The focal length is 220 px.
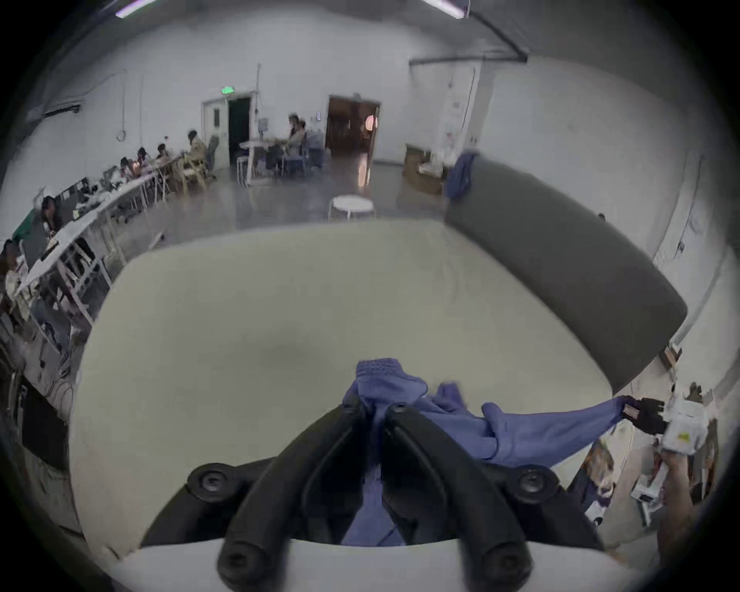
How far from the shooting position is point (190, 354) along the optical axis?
18.31 inches

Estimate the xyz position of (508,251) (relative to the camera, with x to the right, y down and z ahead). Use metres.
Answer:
(0.745, -0.243, 1.017)

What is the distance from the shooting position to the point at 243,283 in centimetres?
70.3

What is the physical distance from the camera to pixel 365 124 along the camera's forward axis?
214.12 inches

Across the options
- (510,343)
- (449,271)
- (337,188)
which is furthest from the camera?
(337,188)

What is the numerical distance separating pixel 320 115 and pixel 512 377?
6982 millimetres

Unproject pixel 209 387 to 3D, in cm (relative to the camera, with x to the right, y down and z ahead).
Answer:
(-39.6, 22.4, 41.4)

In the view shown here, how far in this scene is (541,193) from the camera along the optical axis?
2.475 ft

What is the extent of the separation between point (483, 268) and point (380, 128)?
6.96 metres

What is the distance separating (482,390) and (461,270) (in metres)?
0.59

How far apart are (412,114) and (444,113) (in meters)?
1.34

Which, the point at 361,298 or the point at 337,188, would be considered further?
the point at 337,188

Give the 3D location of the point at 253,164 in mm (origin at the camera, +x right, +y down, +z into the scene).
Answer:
(-2135, -2416, 3183)

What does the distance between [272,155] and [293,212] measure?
7.413ft

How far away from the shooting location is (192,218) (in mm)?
2173

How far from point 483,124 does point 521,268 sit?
7768 millimetres

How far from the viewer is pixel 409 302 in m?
0.75

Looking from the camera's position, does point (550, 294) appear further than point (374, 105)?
No

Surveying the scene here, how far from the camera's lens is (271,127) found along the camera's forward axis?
4375mm

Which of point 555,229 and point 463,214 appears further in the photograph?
point 463,214

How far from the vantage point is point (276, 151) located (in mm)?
3448

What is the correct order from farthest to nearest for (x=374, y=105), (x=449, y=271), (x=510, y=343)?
(x=374, y=105) → (x=449, y=271) → (x=510, y=343)

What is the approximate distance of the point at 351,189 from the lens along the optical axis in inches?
142.31
